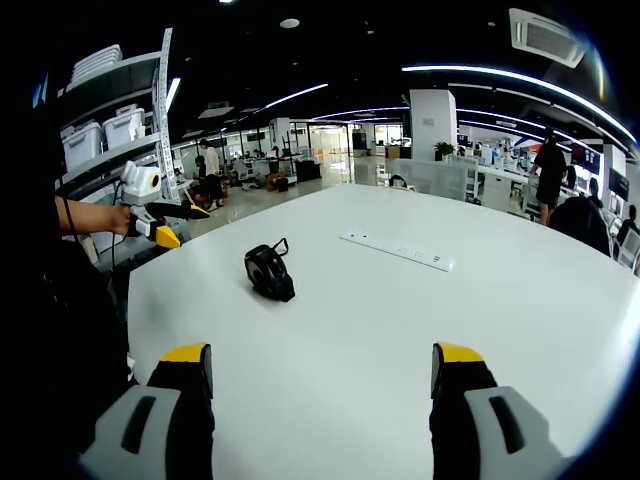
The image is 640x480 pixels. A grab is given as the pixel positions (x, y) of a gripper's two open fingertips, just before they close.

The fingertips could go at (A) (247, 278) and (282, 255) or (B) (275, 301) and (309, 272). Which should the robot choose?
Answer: A

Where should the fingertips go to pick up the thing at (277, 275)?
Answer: [[245, 276], [282, 255]]

